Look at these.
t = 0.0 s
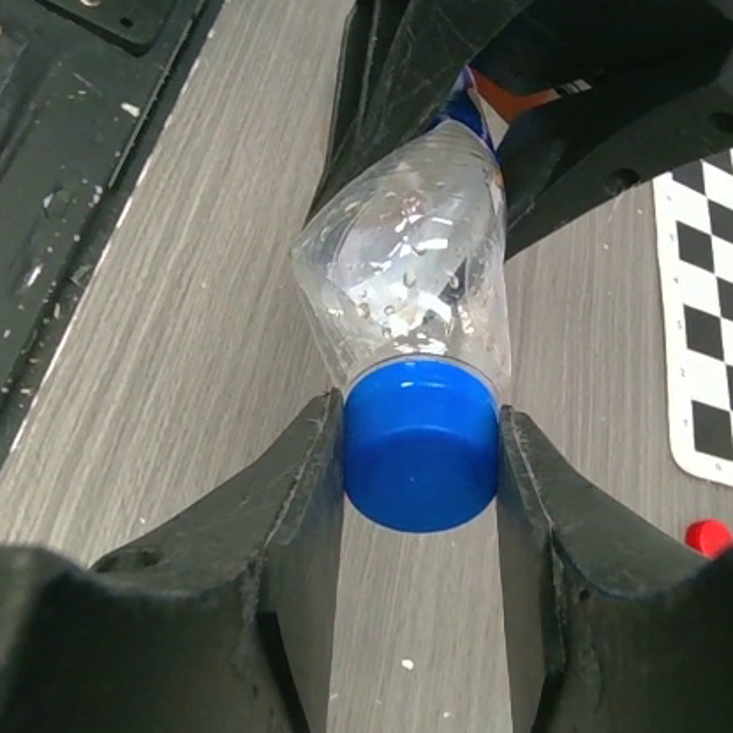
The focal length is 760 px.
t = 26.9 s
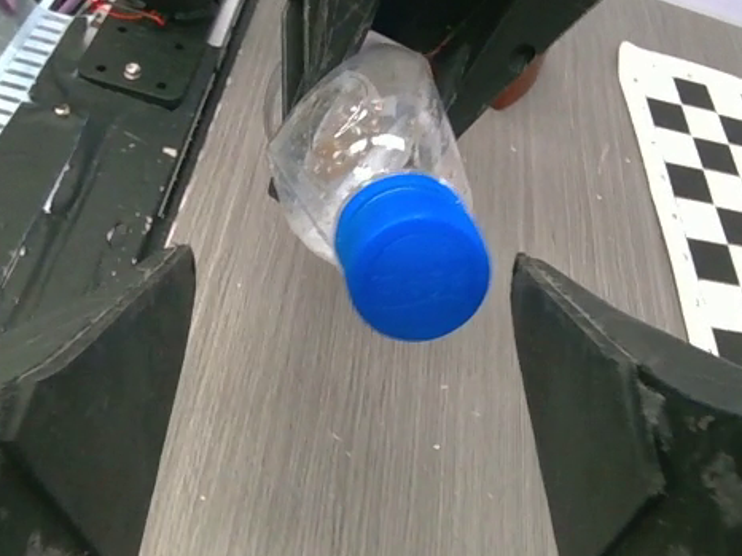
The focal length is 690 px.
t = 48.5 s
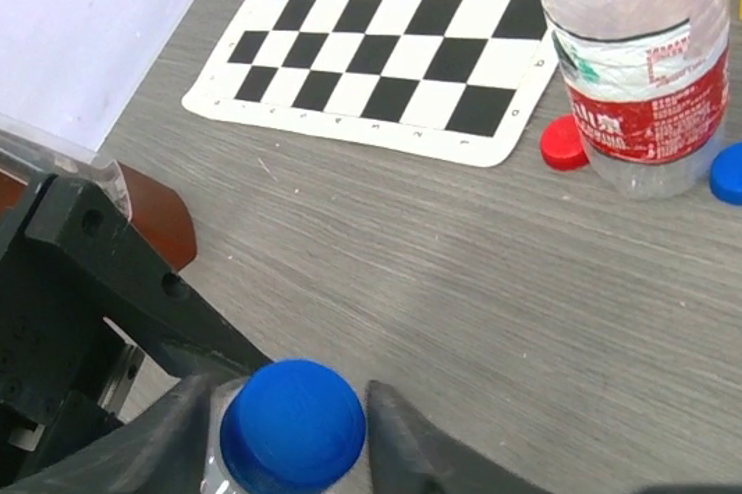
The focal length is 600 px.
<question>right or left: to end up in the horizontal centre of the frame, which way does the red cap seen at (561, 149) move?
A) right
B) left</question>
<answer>B) left</answer>
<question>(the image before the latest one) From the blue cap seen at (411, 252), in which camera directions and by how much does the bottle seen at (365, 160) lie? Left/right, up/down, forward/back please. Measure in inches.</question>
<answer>0.3 in to the left, 0.8 in up and 1.2 in forward</answer>
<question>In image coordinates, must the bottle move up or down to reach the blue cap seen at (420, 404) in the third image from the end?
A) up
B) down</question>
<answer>B) down</answer>
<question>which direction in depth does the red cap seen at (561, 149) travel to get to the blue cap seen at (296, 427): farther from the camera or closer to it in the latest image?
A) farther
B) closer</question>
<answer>B) closer</answer>
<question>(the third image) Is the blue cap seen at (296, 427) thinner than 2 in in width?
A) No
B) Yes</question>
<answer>B) Yes</answer>
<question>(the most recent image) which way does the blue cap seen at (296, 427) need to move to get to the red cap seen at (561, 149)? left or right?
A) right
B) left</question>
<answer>A) right</answer>
